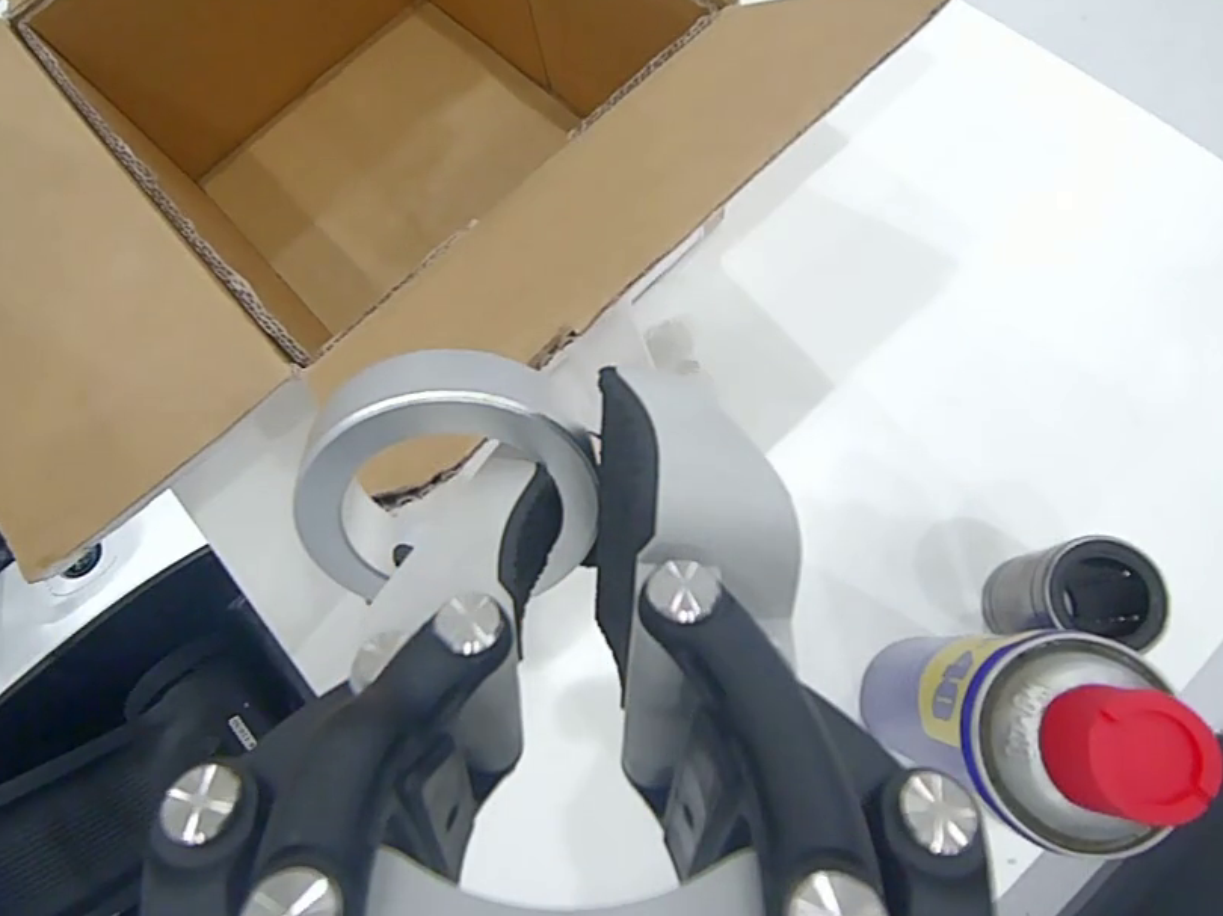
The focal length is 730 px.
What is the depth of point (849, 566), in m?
0.380
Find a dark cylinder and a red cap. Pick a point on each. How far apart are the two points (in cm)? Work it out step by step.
Dark cylinder: pixel (1080, 587), depth ≈ 30.7 cm
Red cap: pixel (1056, 743), depth ≈ 18.8 cm
Gap across the image ≈ 8.9 cm
Depth gap = 30.7 - 18.8 = 11.9 cm
Distance = sqrt(gap across the image^2 + depth gap^2) = sqrt(8.9^2 + 11.9^2) = 14.9 cm
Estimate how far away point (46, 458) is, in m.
0.267
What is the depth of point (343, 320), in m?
0.460
